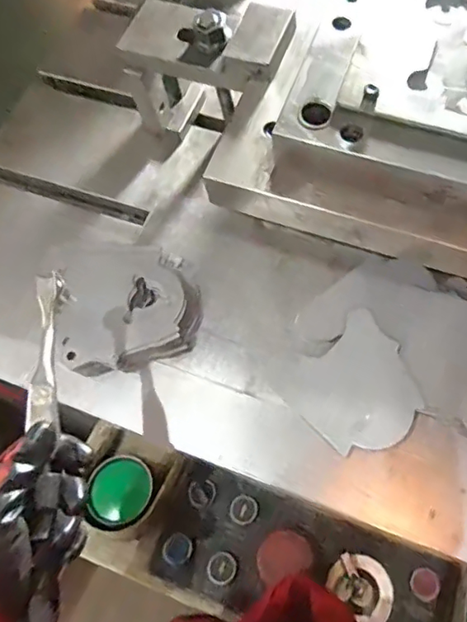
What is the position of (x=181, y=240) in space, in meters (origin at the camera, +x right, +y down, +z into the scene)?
(-0.060, -0.084, 0.630)

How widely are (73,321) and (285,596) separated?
32.7 cm

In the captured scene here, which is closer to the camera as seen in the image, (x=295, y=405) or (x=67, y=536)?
(x=67, y=536)

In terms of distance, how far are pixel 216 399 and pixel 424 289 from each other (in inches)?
9.97

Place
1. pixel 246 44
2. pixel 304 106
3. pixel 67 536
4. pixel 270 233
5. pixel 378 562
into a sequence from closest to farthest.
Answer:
pixel 67 536
pixel 304 106
pixel 246 44
pixel 378 562
pixel 270 233

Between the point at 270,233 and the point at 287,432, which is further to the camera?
the point at 270,233

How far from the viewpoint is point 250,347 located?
1.908 ft

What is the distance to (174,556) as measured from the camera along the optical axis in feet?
1.921

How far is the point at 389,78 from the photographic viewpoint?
0.440 m

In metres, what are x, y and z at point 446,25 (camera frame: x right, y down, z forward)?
(0.195, -0.262, 0.457)

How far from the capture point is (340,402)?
0.544 metres

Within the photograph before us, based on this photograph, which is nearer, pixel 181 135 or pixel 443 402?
pixel 443 402

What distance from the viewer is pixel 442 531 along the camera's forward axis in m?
0.502

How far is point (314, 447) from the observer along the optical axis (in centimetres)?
53.8

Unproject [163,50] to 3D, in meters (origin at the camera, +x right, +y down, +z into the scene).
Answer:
(-0.073, -0.276, 0.556)

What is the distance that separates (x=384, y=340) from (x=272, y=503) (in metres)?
0.217

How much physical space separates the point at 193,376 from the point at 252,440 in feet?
0.300

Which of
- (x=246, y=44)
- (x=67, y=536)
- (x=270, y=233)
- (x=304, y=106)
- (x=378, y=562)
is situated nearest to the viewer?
(x=67, y=536)

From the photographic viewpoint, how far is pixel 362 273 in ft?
1.902

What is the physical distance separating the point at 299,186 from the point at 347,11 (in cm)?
17.6

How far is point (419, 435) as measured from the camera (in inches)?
20.66

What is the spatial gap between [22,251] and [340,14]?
0.433 metres

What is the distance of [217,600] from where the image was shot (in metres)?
0.563
